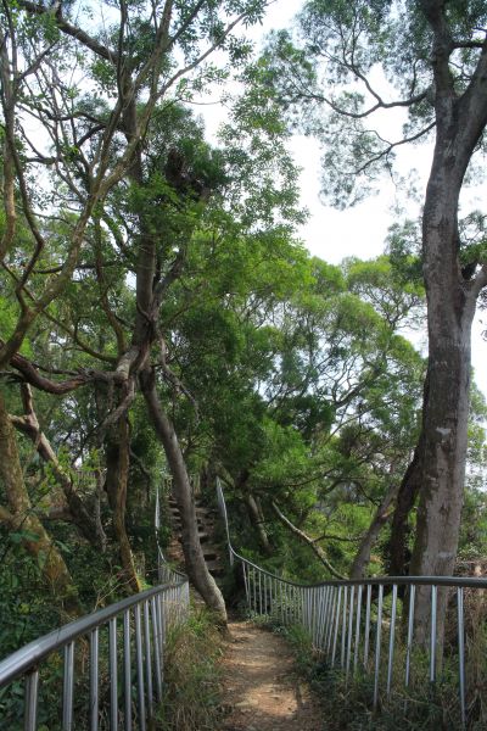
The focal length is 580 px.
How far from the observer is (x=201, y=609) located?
28.3 feet

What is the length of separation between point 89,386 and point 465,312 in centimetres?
792

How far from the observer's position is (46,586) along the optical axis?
4.34m

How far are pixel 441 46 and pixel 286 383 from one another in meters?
8.31

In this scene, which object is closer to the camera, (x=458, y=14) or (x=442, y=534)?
(x=442, y=534)

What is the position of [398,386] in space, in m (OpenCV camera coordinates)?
(3.70, 0.51, 13.86)

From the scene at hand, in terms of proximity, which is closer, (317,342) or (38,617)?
(38,617)

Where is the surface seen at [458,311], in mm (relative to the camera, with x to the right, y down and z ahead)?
(2243, -565, 6070)

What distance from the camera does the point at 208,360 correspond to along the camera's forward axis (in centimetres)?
1062

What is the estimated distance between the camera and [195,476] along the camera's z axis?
20.7 m

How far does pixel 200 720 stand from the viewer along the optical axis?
145 inches

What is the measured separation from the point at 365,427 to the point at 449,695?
39.3 ft

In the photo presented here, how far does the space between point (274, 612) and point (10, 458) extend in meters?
7.14

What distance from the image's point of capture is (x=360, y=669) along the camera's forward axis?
3.99m

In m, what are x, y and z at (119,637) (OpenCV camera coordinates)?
(-0.84, 1.86, 3.97)

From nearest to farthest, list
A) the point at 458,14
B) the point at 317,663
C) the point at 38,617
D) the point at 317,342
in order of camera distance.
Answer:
the point at 38,617
the point at 317,663
the point at 458,14
the point at 317,342

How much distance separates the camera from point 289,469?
1111 centimetres

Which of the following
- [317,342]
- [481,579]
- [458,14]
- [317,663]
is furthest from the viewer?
[317,342]

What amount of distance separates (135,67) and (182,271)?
279 cm

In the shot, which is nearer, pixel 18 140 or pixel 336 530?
pixel 18 140

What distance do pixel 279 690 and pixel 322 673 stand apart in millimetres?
558

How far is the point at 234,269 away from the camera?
805cm

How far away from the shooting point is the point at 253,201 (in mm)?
7883
